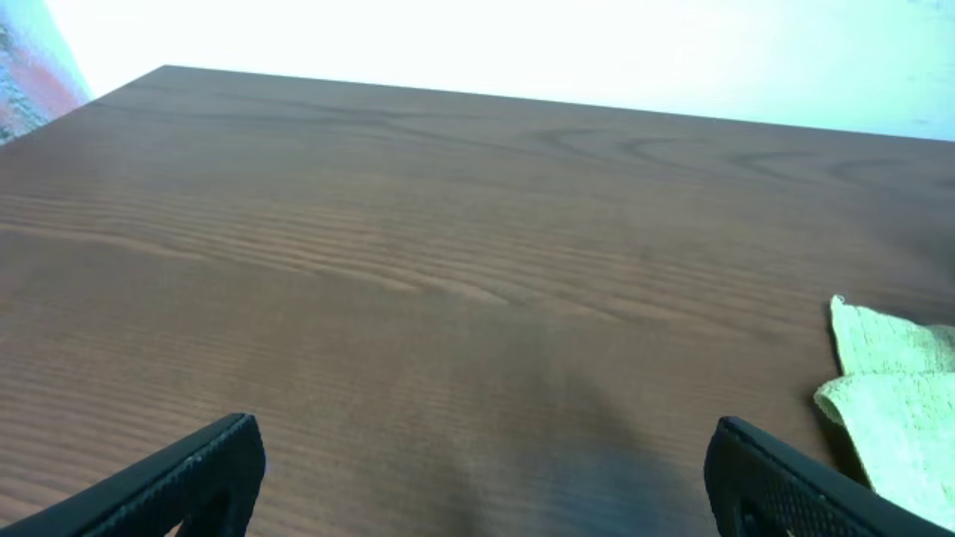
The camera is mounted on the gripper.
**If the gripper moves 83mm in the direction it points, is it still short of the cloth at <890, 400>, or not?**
yes

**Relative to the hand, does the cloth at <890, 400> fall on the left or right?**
right

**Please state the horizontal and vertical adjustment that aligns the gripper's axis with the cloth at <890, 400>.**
right by 231mm, down by 114mm

